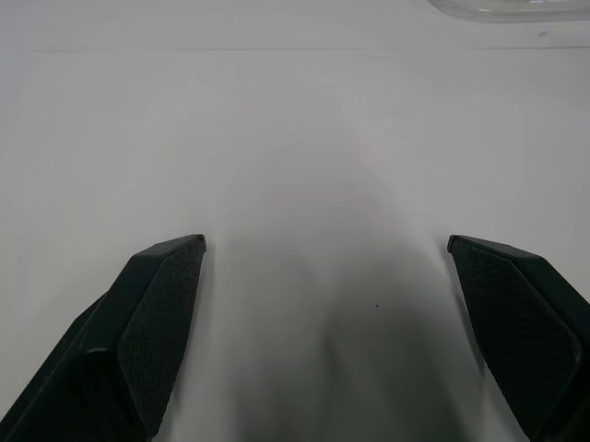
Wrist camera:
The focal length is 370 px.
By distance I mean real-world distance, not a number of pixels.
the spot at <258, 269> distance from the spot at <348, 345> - 32 mm
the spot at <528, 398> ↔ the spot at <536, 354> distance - 9 mm
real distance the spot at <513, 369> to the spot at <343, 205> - 68 mm
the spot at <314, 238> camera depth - 113 mm
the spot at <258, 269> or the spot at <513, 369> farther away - the spot at <258, 269>
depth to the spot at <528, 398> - 65 mm
